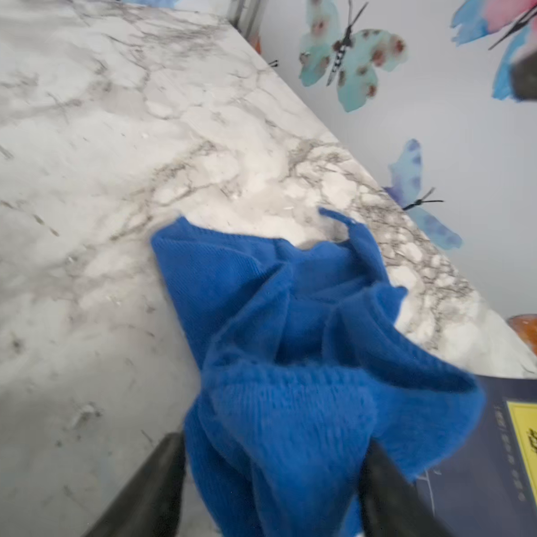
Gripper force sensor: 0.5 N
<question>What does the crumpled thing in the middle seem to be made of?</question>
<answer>Soft knitted fabric</answer>
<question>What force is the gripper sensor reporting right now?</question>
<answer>0.5 N</answer>
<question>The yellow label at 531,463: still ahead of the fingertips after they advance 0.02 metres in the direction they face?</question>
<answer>Yep.</answer>
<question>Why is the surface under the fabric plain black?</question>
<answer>It isn't plain black; it is whitish with grey and brownish marble-like veins.</answer>
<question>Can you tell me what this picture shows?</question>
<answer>A crumpled blue knitted item is held by a dark gripper over a marble-patterned surface, with butterfly decorations on a pale wall or panel behind and a dark item with a yellow patch at the right.</answer>
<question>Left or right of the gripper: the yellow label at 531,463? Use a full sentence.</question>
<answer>The lateral correction needed for the yellow label at 531,463 is to the right.</answer>
